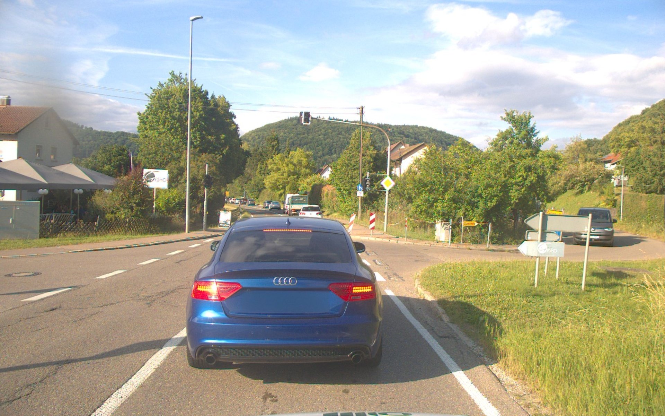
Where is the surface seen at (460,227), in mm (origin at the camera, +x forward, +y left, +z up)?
(27731, -6059, -1104)

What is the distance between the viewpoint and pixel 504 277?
489 inches

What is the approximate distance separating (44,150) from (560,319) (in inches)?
2082

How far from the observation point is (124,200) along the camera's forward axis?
28.5 metres

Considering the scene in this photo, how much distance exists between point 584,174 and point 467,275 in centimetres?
6221

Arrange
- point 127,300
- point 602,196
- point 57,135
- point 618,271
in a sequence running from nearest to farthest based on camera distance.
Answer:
point 127,300, point 618,271, point 57,135, point 602,196

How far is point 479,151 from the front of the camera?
2850 centimetres

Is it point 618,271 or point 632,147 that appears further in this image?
point 632,147

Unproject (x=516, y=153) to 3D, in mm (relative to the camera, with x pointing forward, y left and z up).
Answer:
(28095, -8986, 2459)

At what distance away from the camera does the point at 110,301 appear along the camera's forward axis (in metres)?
9.25

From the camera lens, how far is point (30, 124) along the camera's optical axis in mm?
48574

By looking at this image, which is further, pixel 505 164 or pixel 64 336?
pixel 505 164

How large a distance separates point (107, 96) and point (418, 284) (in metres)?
39.1

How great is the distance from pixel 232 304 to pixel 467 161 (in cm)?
2595

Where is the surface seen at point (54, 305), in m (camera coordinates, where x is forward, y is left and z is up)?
(8.80, 4.46, -1.51)

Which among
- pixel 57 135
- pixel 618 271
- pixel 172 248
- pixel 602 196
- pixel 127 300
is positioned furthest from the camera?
pixel 602 196

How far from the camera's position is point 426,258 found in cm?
1835

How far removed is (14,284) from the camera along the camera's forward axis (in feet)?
38.1

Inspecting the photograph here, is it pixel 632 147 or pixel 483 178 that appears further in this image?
pixel 632 147

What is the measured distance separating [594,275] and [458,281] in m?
5.77

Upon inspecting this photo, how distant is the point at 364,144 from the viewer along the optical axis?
53468mm

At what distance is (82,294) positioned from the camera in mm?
9975

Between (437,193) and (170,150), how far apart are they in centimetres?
3529
